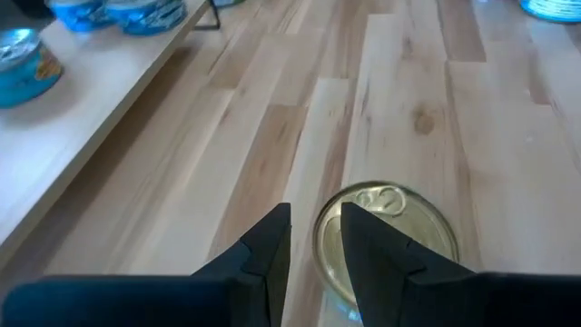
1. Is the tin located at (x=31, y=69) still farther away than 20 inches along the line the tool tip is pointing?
no
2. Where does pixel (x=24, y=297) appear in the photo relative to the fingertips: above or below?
below
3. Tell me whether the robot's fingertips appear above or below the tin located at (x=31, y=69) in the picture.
below
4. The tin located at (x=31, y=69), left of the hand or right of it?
left
